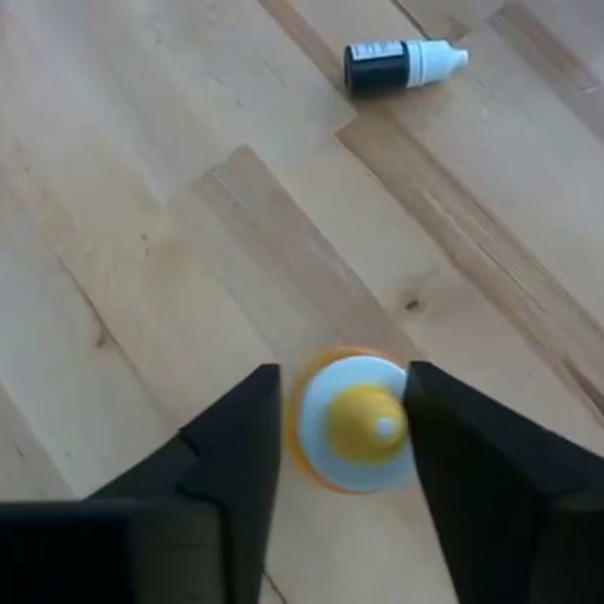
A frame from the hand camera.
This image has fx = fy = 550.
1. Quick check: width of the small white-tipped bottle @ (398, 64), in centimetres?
about 1.6 cm
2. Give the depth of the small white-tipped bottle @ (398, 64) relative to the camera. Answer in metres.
about 0.208 m
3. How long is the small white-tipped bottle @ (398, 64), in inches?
about 2.0 in
